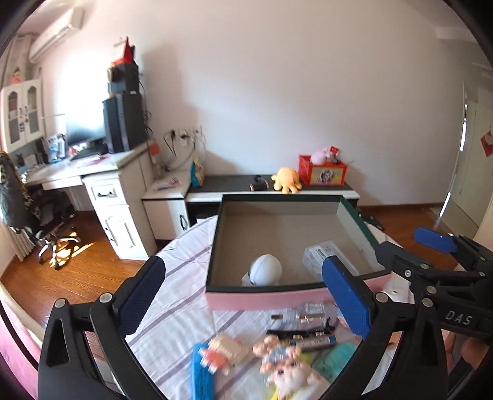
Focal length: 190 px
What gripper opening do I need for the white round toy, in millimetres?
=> 45
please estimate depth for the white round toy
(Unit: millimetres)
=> 222
